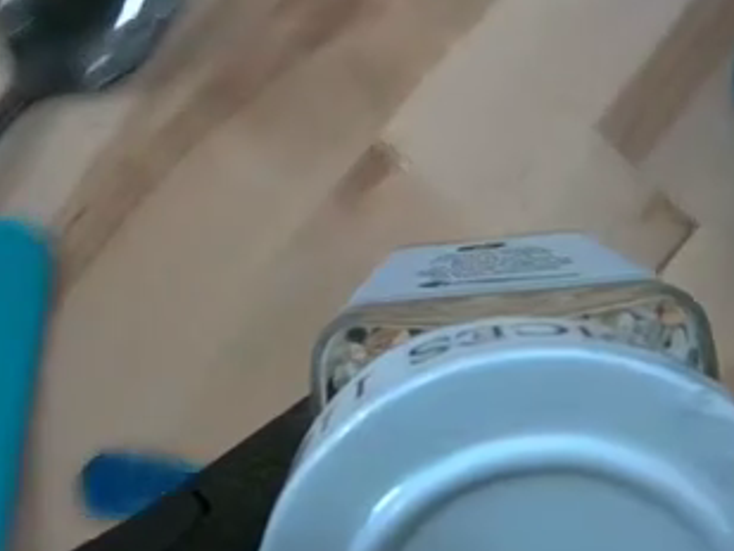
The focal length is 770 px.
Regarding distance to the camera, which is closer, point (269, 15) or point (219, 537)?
point (219, 537)

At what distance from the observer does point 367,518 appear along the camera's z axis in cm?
5.9

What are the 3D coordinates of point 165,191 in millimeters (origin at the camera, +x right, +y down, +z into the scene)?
(-51, -22, 203)

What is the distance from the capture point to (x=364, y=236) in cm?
20.9

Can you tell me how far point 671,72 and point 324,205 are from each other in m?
0.110

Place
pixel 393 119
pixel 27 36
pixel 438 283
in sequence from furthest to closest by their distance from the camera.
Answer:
pixel 393 119
pixel 27 36
pixel 438 283

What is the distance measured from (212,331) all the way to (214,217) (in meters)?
0.030

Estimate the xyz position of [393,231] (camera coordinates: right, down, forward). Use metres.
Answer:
(0.008, -0.012, 0.210)

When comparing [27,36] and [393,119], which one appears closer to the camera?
[27,36]

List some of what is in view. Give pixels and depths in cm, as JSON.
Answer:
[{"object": "jar", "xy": [545, 469], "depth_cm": 5.7}, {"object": "counter", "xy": [452, 129], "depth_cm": 21.3}]

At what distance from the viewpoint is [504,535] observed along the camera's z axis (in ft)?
0.190

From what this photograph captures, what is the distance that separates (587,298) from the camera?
80 mm

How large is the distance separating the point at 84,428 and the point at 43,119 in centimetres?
7.8

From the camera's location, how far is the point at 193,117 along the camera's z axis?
0.205 meters

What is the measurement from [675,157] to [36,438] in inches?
7.45

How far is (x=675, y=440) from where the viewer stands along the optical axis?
5.7 cm

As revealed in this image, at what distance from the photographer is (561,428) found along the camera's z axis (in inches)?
2.27

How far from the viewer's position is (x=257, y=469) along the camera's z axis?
0.259 ft
